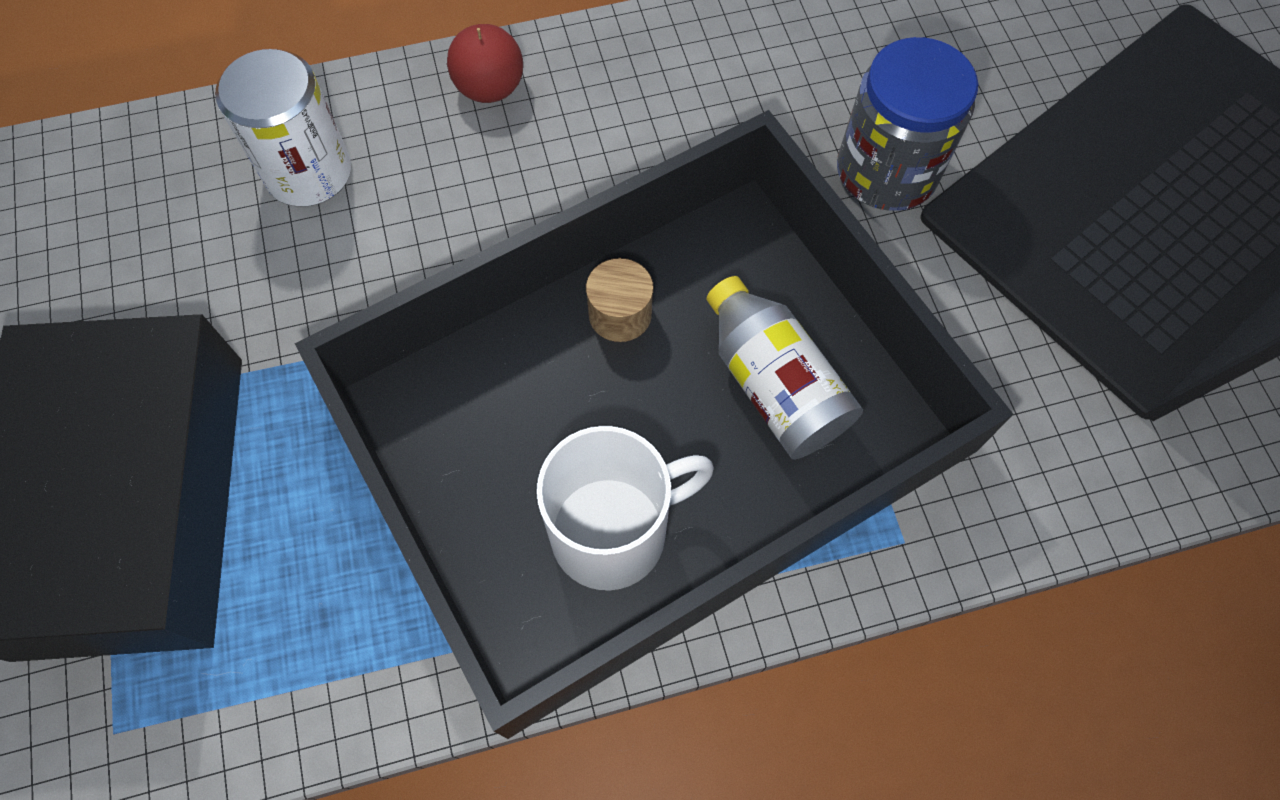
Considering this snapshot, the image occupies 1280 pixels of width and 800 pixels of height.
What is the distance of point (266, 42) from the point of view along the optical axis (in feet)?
5.849

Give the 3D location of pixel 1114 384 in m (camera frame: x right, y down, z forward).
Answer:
(0.364, -0.012, 0.740)

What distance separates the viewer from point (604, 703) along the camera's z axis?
65.6 centimetres

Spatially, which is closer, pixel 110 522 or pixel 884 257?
pixel 110 522

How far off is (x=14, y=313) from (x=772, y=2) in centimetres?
70.3

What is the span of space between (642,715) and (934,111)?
921 millimetres

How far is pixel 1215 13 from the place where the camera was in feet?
2.950

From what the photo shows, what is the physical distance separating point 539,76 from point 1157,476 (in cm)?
60.7

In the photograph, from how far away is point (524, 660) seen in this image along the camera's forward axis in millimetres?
663

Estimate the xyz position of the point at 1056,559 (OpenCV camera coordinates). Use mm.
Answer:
(301, 115, 697)

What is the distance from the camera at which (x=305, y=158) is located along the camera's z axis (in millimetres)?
754

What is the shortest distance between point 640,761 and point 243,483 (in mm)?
787

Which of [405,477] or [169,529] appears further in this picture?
[405,477]

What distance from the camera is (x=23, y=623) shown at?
0.597 m

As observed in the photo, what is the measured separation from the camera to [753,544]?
0.696 m

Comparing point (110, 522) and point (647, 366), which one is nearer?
point (110, 522)

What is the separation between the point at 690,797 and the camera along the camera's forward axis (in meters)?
1.289

